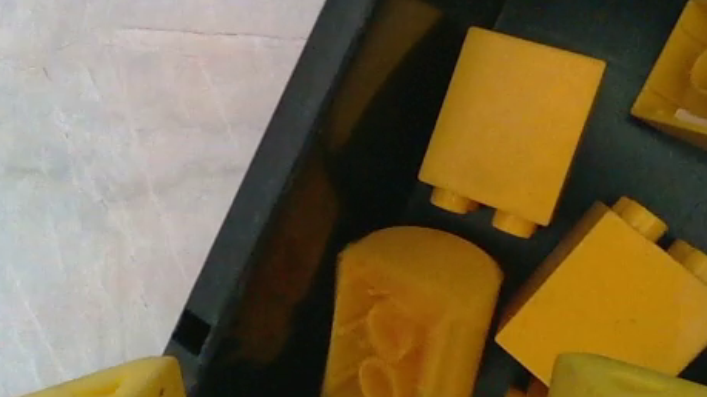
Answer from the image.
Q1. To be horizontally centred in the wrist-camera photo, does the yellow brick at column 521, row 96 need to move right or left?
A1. Left

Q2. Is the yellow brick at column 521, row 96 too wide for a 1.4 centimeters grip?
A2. Yes

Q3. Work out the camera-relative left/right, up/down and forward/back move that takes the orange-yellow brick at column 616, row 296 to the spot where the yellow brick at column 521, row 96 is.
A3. 1.7 centimeters left; 4.3 centimeters up; 1.0 centimeters forward

